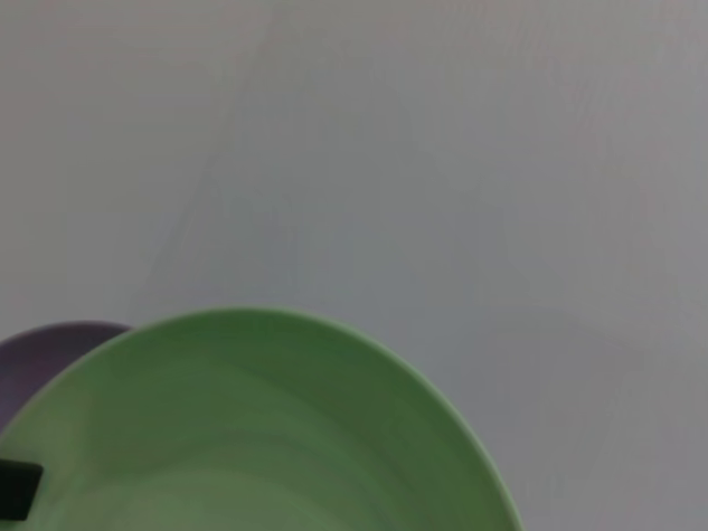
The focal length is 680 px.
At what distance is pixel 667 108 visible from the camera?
1.666 ft

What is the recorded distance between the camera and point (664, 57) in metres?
0.517

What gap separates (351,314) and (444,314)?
71 mm

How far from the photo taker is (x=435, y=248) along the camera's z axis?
0.518m

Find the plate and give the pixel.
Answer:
(253, 435)

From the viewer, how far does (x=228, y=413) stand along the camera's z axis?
0.257m

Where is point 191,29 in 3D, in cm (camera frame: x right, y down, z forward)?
(-14.1, -20.5, 59.6)

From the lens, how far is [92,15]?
1.981 ft

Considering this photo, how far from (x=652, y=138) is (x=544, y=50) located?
0.356 ft

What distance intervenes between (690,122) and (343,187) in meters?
0.263

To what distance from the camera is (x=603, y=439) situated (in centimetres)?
46.7

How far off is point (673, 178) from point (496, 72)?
0.157 m

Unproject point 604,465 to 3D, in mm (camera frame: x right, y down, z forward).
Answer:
(171, 136, 463)

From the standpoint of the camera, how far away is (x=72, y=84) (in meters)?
0.591

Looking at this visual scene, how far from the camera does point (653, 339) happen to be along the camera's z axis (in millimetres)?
475
